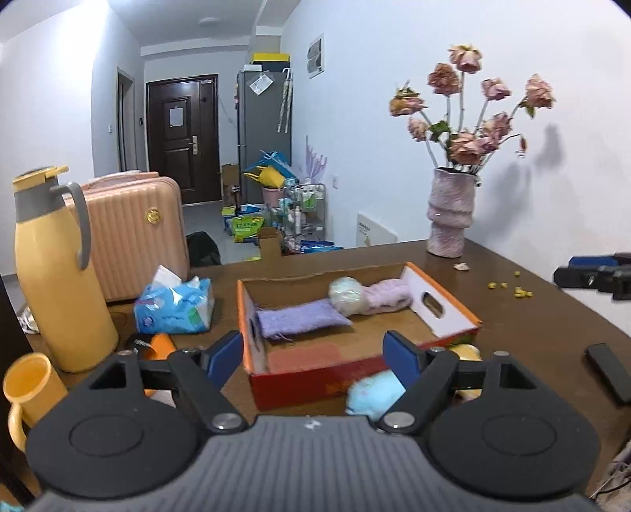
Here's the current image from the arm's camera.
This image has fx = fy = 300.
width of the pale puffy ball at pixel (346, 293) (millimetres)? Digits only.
56
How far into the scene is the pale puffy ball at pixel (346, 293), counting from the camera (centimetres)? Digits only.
48
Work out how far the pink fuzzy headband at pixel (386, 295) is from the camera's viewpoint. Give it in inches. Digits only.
20
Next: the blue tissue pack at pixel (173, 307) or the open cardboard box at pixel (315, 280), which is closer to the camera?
blue tissue pack
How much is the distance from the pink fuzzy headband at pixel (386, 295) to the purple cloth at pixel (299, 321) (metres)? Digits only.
0.17
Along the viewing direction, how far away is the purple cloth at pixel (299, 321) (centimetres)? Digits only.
44
